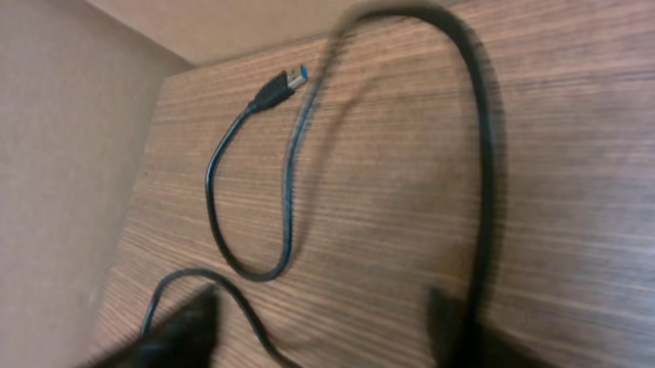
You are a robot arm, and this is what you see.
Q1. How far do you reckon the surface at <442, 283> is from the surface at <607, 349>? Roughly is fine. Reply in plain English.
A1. Measured in 3D, the distance from the surface at <442, 283> to the surface at <607, 349> is 2 in.

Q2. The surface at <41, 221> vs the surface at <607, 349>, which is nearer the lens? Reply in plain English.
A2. Between the surface at <41, 221> and the surface at <607, 349>, the one that comes first in depth is the surface at <607, 349>.

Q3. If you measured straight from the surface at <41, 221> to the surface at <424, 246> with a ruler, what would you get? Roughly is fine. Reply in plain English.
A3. The real-world distance between the surface at <41, 221> and the surface at <424, 246> is approximately 13 in.

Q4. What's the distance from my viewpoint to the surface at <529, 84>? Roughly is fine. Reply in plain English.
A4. The camera sees the surface at <529, 84> at a depth of 5 in.

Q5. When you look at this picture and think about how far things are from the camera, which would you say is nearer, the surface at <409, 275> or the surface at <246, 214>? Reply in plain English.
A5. The nearer to the camera, of the surface at <409, 275> and the surface at <246, 214>, is the surface at <409, 275>.

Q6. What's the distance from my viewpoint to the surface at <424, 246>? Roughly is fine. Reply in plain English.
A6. The surface at <424, 246> appears at a camera distance of 6 in.

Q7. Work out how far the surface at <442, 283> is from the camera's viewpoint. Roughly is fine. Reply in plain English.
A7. The surface at <442, 283> is at a depth of 5 in.

